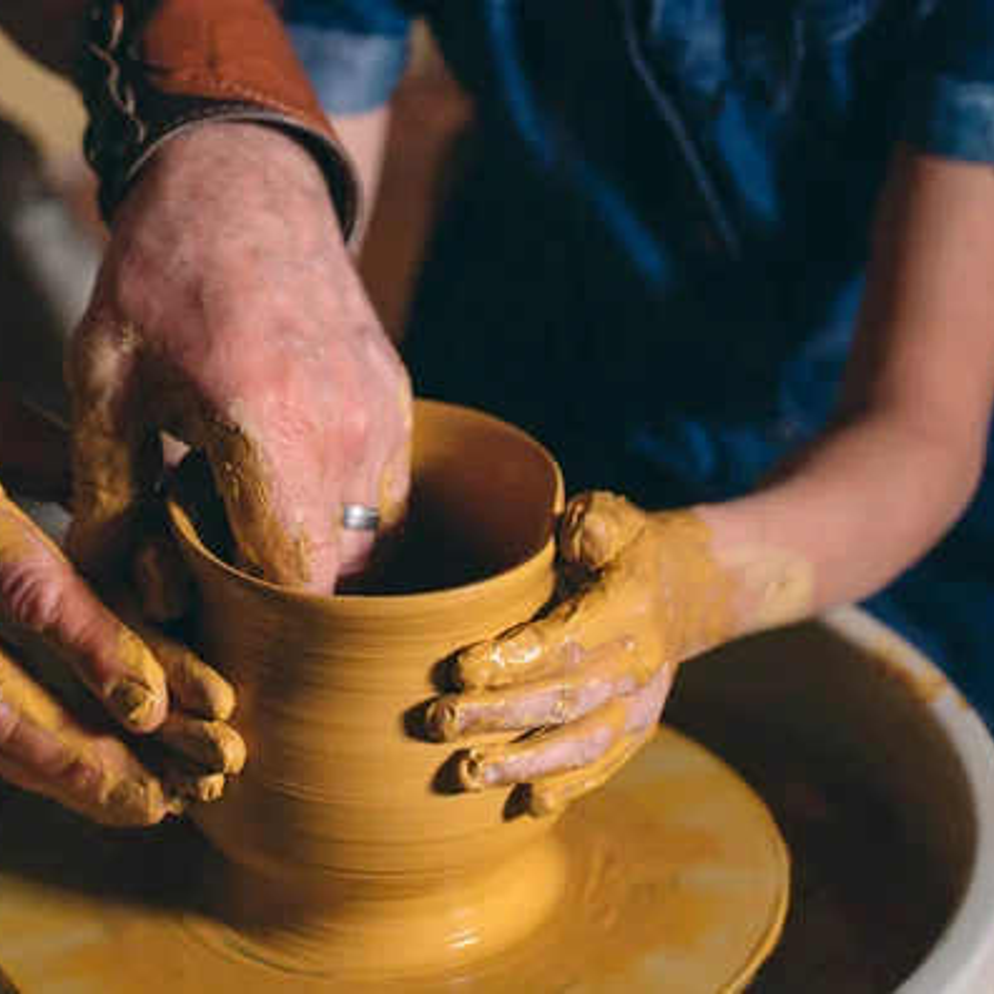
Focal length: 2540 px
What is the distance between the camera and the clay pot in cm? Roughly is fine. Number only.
78
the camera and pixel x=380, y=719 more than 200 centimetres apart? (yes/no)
No.
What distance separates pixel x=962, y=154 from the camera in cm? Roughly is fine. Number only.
96
